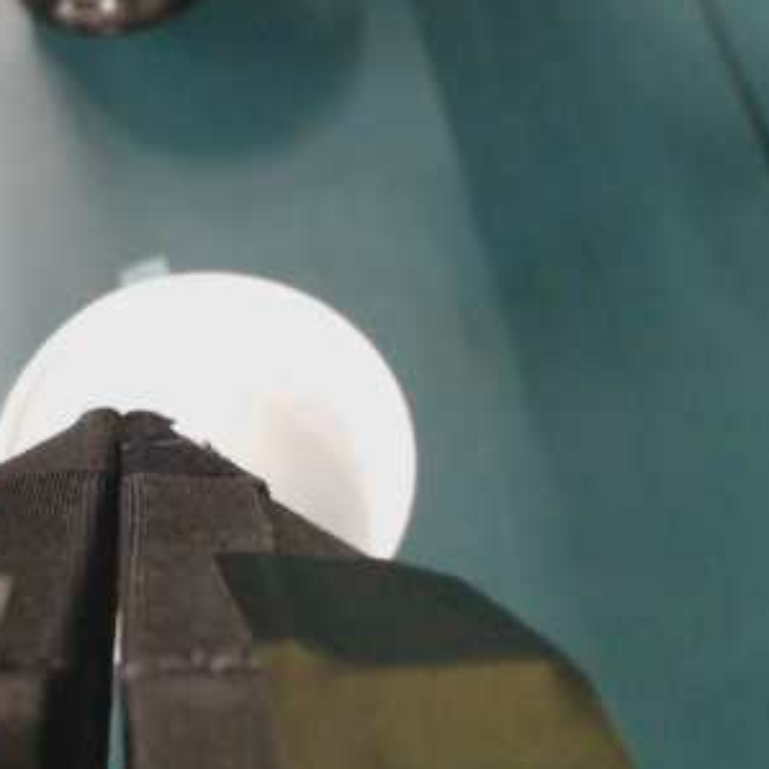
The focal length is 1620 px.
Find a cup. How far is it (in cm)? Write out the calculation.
Position in the image: (250, 376)
Opposite edges: (37, 351), (415, 439)
Size in pixels = sqrt((415 - 37)^2 + (439 - 351)^2) = 388 px
Actual size: about 7.4 cm
Distance = focal length * actual size / size in pixels = 1620 * 7.4 / 388 = 30.9 cm
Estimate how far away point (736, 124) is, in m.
0.39
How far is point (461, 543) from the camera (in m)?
0.35
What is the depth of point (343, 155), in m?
0.40
